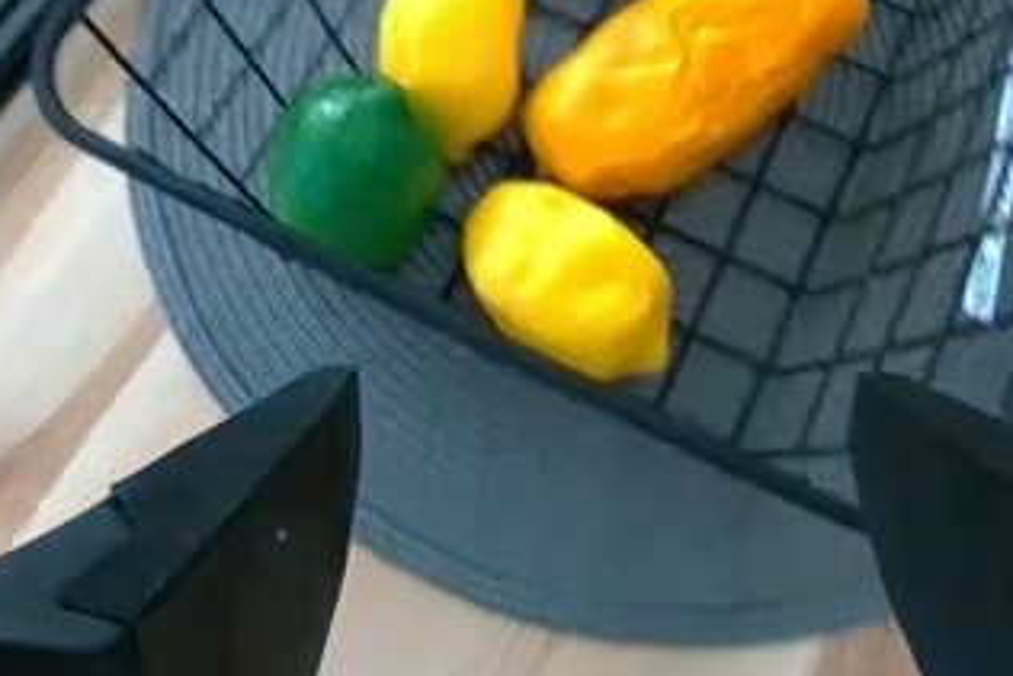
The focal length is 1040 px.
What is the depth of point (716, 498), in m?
0.315
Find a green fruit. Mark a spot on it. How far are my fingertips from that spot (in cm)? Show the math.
Where the fingertips would meet: pixel (629, 421), depth ≈ 11.0 cm
Green fruit: pixel (354, 164), depth ≈ 28.8 cm
Forward = object depth − fingertip depth = 28.8 − 11.0 = 17.8 cm
Right of the fingertips ≈ -5.9 cm
Down from the fingertips ≈ -4.0 cm
Distance = √(forward² + right² + down²) = √(17.8² + (-5.9)² + (-4.0)²) = 19.2 cm
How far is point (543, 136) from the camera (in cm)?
32.2
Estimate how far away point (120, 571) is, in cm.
6.4
